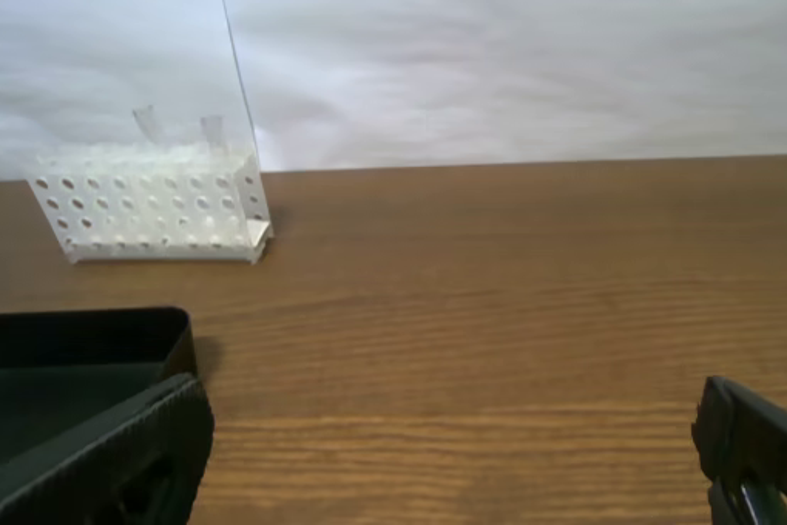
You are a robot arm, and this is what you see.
What is the separation between the fingertips and the rack at (155, 201)? (in millimetres)

425

